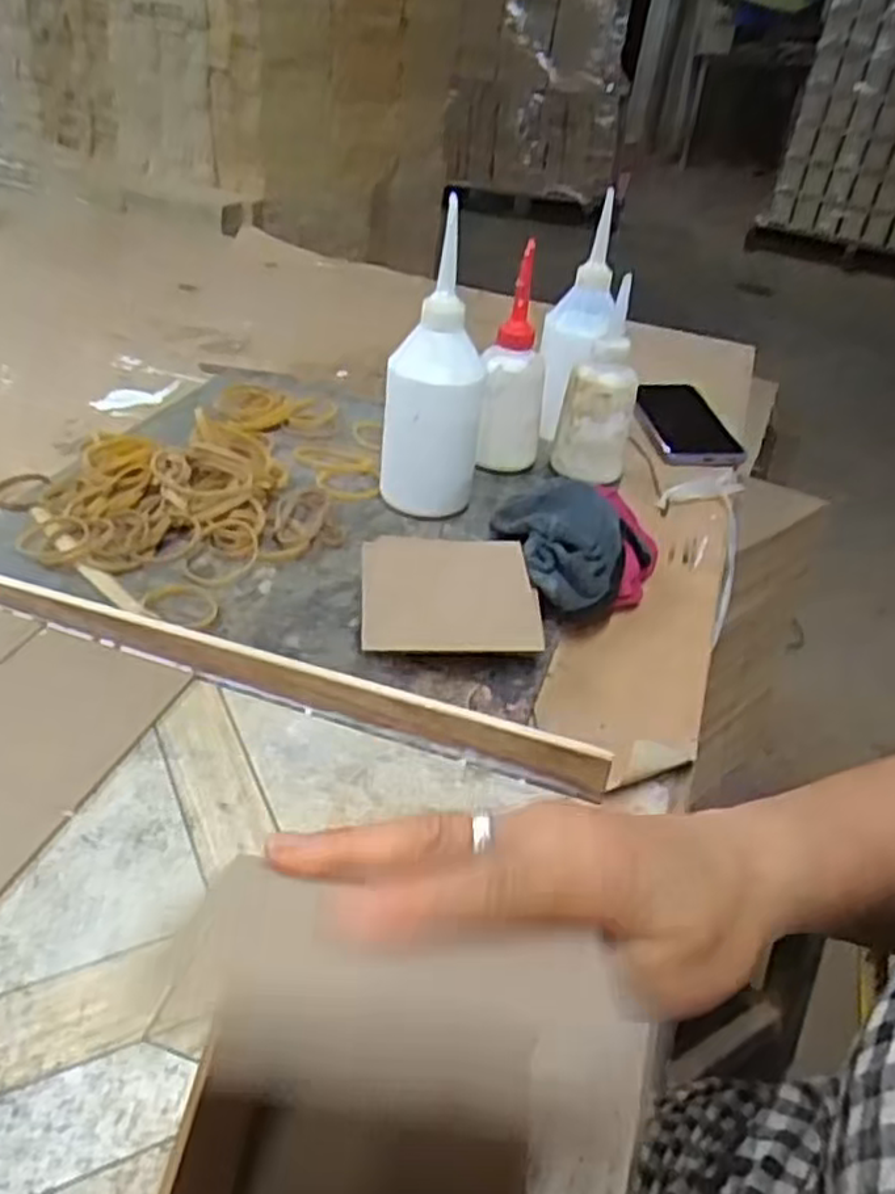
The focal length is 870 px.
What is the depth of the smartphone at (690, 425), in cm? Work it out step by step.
Opposite edges: (638, 386), (745, 459)
Physical size parallel to the image plane ≈ 12.6 cm
Apparent size = √((745 - 638)² + (459 - 386)²) = 130 px
Depth = focal length × physical size / apparent size = 870 × 12.6 / 130 = 84.3 cm
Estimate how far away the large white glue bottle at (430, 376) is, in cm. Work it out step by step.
Opposite edges: (452, 192), (425, 519)
Physical size parallel to the image plane ≈ 23.5 cm
Apparent size = √((452 - 425)² + (519 - 192)²) = 328 px
Depth = focal length × physical size / apparent size = 870 × 23.5 / 328 = 62.3 cm
